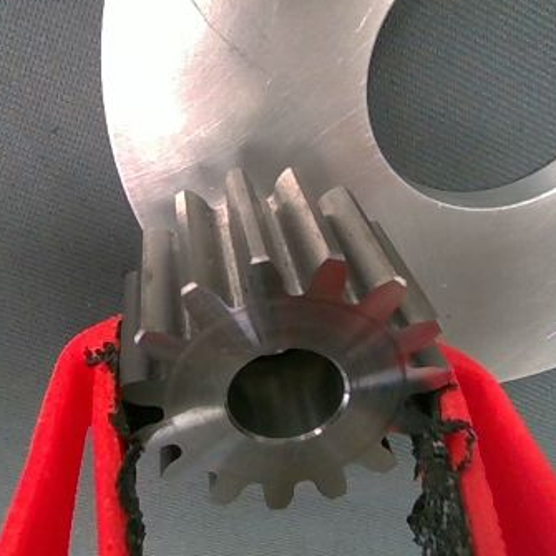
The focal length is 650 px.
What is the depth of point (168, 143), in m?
0.11
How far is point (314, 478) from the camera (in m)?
0.09
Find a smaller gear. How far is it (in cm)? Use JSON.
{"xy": [278, 329], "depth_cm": 7.6}
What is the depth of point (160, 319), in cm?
7.8
